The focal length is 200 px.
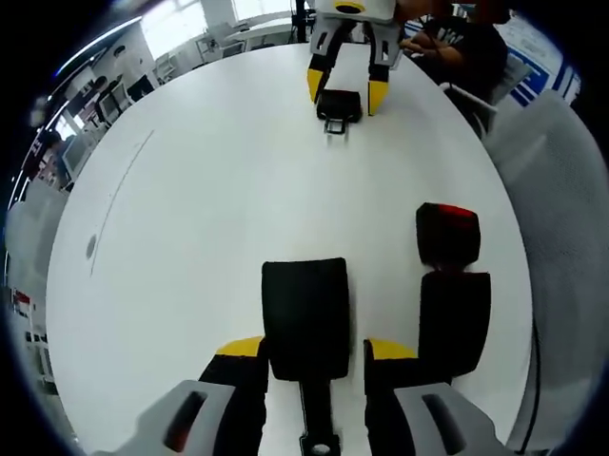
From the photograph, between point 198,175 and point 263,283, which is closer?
point 263,283

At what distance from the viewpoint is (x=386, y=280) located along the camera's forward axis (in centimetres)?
14.1

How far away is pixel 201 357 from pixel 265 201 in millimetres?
144

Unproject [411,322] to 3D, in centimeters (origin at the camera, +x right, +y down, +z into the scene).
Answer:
(7.2, 5.9, 12.8)

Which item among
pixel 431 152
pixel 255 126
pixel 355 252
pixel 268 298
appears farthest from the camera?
pixel 255 126

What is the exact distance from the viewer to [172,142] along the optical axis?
8.86 inches

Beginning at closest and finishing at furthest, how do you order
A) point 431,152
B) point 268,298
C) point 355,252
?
1. point 268,298
2. point 355,252
3. point 431,152

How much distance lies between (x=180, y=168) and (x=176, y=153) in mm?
42

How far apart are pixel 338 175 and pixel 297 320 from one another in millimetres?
131

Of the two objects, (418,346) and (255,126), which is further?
(255,126)

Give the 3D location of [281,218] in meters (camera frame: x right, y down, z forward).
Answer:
(-0.027, -0.020, 0.163)

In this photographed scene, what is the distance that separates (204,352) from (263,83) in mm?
396

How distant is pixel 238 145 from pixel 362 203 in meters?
0.15

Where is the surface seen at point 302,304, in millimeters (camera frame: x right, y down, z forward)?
(-6, 33, 103)

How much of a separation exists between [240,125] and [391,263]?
23.7cm

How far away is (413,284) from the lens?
0.452 ft

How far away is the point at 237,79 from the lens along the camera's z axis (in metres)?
0.29

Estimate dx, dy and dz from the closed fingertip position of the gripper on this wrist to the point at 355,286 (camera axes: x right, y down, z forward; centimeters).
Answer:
(2.7, -2.7, 2.5)

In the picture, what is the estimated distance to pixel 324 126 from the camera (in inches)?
8.00

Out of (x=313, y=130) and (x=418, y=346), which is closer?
(x=418, y=346)

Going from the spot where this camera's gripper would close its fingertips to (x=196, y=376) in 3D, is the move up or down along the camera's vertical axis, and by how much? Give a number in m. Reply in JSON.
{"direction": "down", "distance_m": 0.053}

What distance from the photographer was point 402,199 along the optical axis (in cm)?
16.4

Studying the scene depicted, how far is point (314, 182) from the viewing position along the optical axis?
0.572ft

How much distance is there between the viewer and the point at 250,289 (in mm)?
144

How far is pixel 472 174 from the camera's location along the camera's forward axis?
0.571 feet

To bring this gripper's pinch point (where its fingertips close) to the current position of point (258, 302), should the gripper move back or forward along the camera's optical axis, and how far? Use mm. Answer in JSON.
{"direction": "forward", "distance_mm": 24}

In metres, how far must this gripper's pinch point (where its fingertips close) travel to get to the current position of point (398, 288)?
0.07
